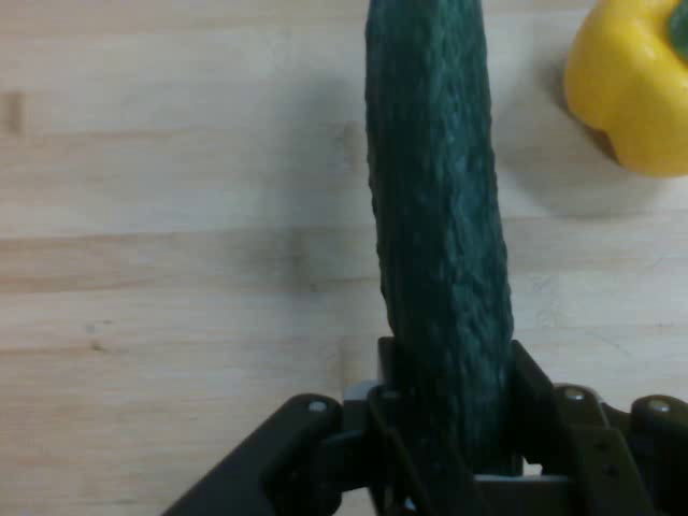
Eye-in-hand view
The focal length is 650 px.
The direct distance between the yellow pepper at [634, 86] and the cucumber at [440, 215] works out to 13.7 centimetres.
Of the two, the cucumber at [440, 215] and the yellow pepper at [634, 86], the farther is the yellow pepper.
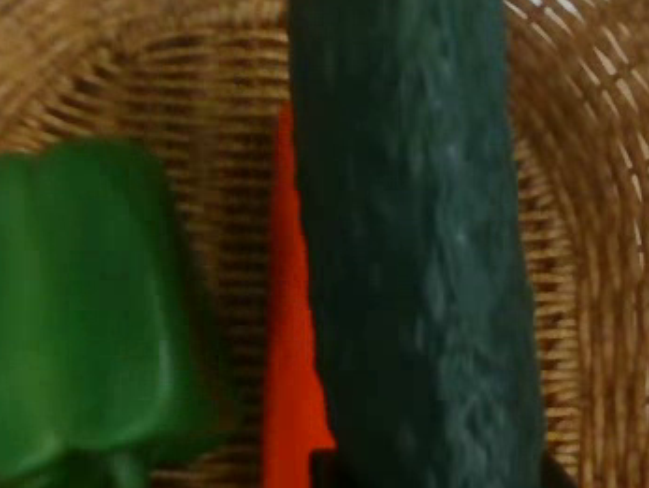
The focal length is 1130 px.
The direct distance between the cucumber at [418, 236] and the green bell pepper at [68, 322] works out to 14.1 centimetres.
Of the two, point [120, 137] and the cucumber at [418, 236], the farther is point [120, 137].
